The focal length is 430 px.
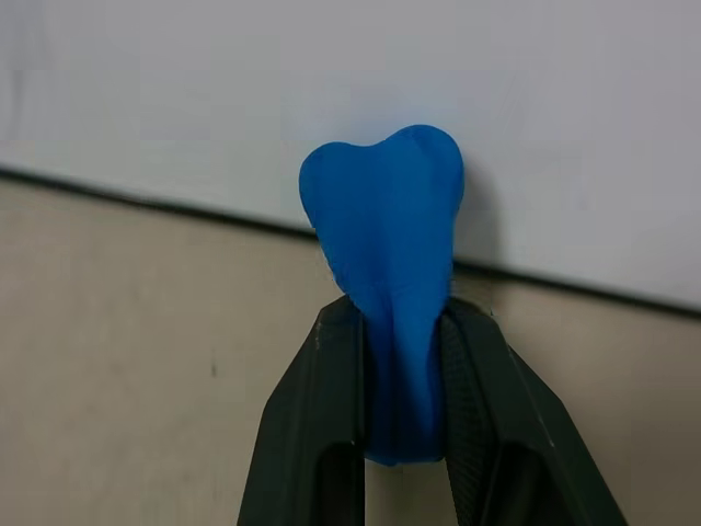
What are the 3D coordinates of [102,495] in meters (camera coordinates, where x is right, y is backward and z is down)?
(-0.061, -0.108, 0.059)

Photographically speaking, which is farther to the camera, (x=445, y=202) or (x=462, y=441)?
(x=445, y=202)

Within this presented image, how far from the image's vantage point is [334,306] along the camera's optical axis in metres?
0.087

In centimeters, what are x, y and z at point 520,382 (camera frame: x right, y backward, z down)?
(2.7, -6.6, 1.8)

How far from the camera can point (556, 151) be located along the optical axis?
0.102 m

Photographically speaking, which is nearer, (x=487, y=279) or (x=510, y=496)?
(x=510, y=496)

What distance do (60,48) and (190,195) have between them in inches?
1.74

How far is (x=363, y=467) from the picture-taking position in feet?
0.204

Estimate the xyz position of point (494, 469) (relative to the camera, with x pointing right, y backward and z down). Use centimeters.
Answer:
(2.1, -6.1, 2.9)

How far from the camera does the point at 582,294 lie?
0.364ft

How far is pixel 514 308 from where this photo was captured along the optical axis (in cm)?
11.2

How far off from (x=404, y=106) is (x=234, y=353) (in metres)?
0.075

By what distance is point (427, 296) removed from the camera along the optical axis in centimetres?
8.4

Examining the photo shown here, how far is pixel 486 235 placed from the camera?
110mm

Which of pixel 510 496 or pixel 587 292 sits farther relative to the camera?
pixel 587 292

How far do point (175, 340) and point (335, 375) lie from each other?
6.3 cm

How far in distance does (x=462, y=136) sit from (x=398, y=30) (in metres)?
0.028

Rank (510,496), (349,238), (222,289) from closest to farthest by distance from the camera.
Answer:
1. (510,496)
2. (349,238)
3. (222,289)

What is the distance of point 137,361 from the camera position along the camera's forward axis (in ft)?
0.368

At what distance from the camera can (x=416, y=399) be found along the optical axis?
8.0 cm

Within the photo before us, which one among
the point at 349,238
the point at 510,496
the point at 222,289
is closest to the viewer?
the point at 510,496

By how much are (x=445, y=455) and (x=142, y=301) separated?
84mm
